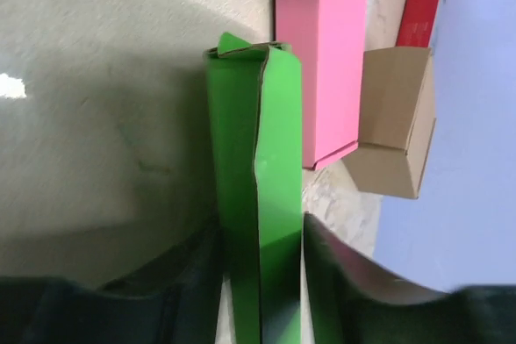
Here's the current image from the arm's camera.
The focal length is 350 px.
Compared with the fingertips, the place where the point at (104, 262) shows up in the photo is lower.
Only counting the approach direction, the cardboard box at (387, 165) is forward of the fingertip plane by 0.121 meters.
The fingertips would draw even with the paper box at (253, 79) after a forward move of 0.014 meters.
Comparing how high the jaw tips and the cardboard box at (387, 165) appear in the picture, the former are lower.
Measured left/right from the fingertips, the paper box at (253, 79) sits 0.003 meters left.
